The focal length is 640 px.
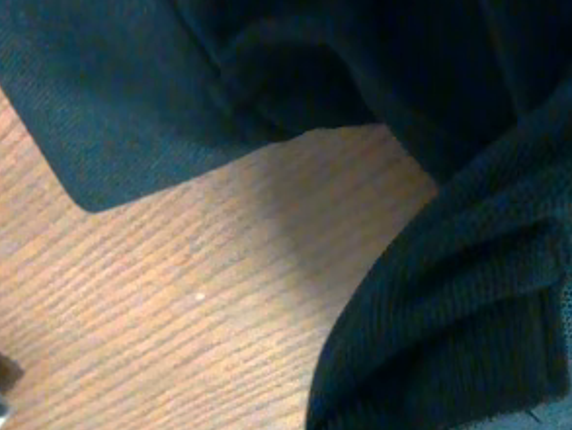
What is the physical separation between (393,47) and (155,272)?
0.10 m

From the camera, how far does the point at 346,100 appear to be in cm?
14.8

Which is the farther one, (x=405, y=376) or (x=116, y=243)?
(x=116, y=243)

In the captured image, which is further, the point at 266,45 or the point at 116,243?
the point at 116,243

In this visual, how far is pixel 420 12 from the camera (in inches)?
5.58

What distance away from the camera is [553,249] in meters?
0.10

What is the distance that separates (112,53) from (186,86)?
2.1 centimetres

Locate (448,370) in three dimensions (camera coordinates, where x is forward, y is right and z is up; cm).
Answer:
(10.1, 2.7, -2.5)

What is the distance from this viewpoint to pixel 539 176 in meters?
0.11

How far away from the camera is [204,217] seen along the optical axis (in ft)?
0.58

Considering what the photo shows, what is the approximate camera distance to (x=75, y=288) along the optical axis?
20.0 centimetres

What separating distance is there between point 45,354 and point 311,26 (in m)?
0.14

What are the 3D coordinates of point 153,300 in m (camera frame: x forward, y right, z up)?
(0.193, -0.039, -0.026)

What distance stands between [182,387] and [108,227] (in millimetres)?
56

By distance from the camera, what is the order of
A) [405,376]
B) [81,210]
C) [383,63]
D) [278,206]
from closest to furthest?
[405,376]
[383,63]
[278,206]
[81,210]

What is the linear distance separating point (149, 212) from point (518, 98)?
0.338ft

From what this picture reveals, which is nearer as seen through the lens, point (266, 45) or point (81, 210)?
point (266, 45)

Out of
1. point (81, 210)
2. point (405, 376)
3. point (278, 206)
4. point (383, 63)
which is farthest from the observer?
point (81, 210)

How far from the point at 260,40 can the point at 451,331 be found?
0.08 metres

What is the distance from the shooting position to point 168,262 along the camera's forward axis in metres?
0.19

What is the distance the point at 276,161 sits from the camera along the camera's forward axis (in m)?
0.17

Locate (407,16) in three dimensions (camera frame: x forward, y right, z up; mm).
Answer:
(142, 27, 44)

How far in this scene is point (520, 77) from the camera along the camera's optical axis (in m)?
0.14
